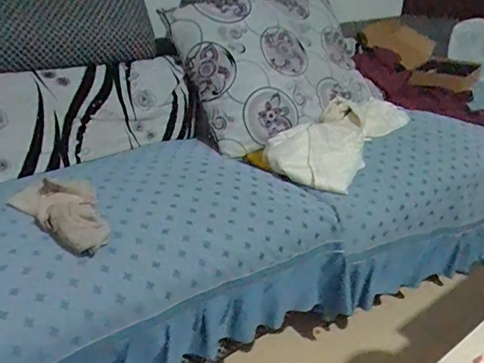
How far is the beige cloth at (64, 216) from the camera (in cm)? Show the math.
Edges: (30, 185), (105, 244)
Physical size: about 19.8 cm
Apparent size = sqrt((105 - 30)^2 + (244 - 185)^2) = 95 px
Focal length: about 460 px
Distance from the camera = focal length * physical size / apparent size = 460 * 19.8 / 95 = 95.9 cm
